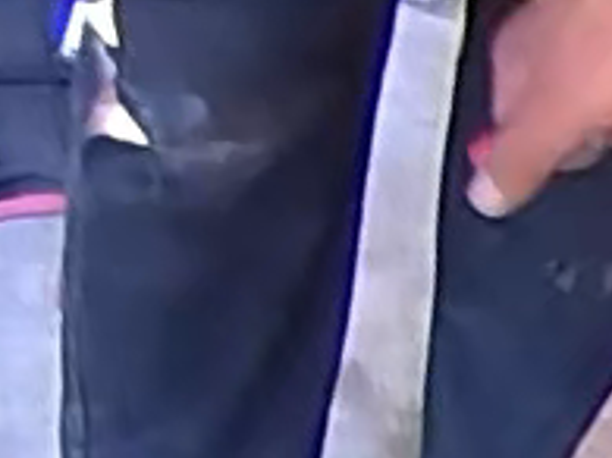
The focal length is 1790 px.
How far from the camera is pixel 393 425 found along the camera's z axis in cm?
111.0

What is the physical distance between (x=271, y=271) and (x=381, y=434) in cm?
38.1

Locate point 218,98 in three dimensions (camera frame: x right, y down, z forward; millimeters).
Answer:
(-31, -47, 643)

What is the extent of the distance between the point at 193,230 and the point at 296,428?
127mm

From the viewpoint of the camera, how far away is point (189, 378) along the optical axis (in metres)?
0.768

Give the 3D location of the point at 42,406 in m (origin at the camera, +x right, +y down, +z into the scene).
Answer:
(-0.160, 0.108, 1.085)

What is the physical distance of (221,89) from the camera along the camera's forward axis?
2.100 feet

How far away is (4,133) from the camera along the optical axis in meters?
1.275

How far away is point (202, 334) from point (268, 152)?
4.18 inches

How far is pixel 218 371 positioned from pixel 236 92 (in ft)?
0.548

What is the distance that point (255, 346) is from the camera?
76.1 centimetres

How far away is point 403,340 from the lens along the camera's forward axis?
44.95 inches

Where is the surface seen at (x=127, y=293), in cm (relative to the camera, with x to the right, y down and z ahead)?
(-7.3, 2.6, 73.5)

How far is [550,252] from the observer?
80.4cm

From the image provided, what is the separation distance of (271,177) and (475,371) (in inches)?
8.28

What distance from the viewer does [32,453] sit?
3.474ft

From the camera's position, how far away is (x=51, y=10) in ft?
4.520
